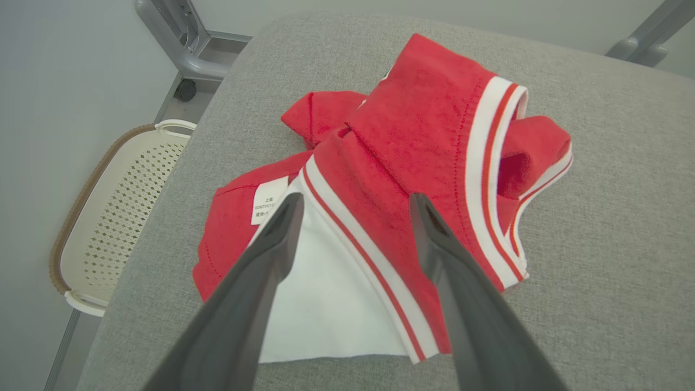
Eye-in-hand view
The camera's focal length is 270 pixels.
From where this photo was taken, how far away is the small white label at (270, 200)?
Roughly 17.6 cm.

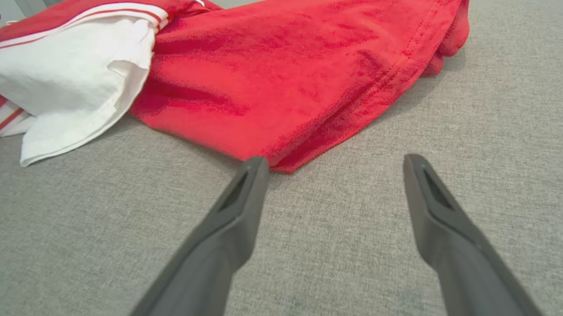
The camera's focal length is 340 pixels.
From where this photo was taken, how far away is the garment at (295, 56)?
Roughly 22.2 cm.

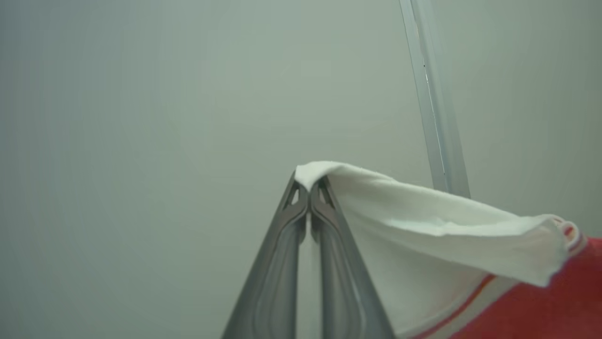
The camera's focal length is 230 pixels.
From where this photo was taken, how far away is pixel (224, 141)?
Roughly 44.5 cm.

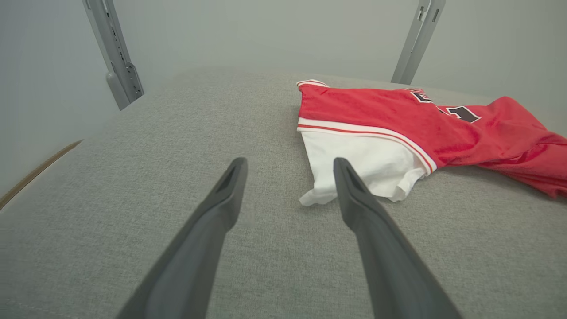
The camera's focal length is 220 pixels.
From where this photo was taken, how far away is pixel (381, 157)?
Roughly 21.0 cm.

